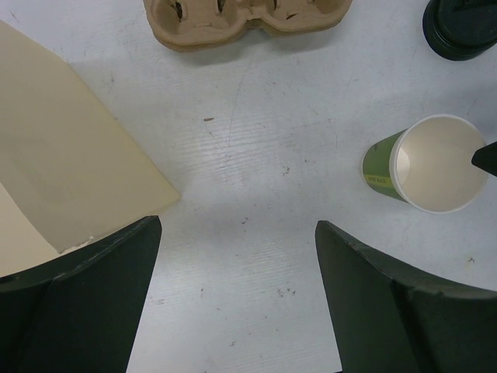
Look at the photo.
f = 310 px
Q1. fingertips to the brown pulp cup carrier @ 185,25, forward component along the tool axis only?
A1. 0.277m.

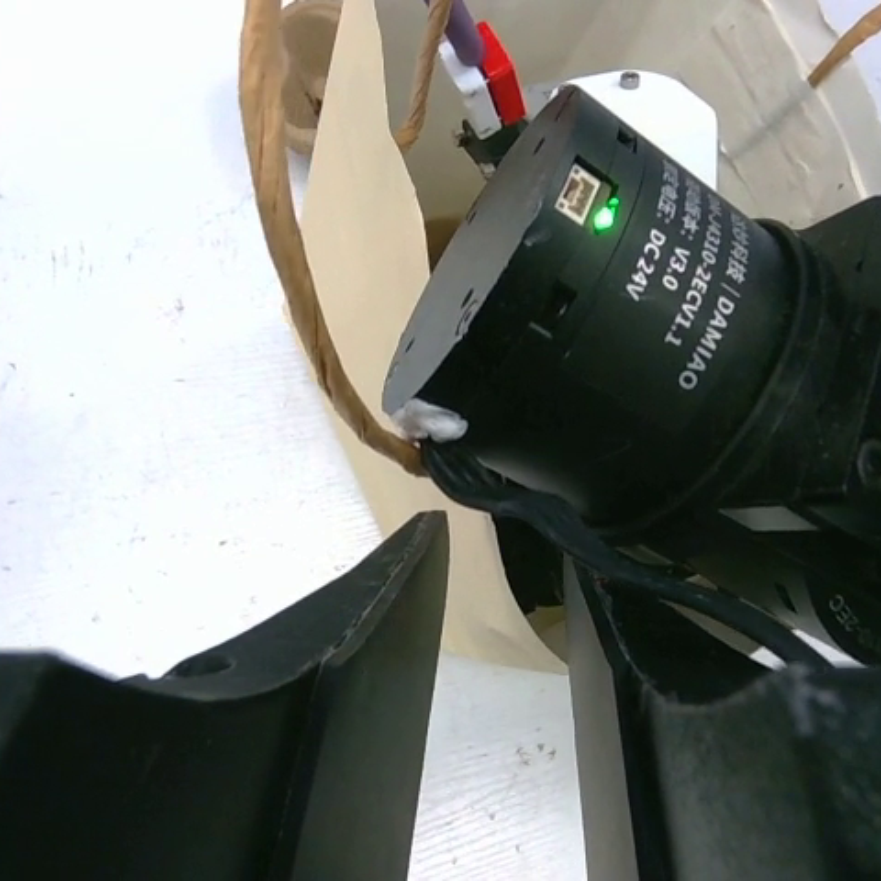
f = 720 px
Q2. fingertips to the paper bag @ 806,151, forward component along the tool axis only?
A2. 0.149m.

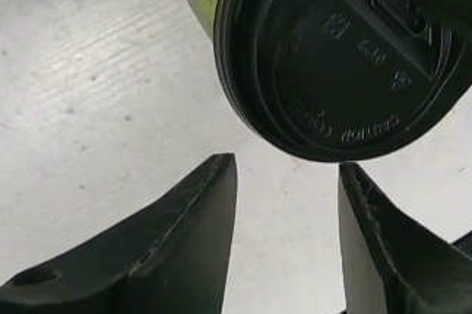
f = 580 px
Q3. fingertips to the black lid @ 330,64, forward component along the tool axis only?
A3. 0.029m.

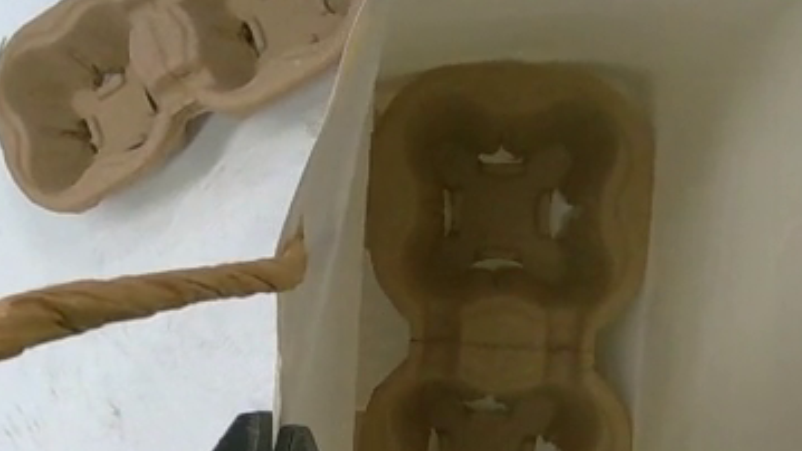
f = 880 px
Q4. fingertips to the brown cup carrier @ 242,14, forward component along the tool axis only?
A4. 0.334m.

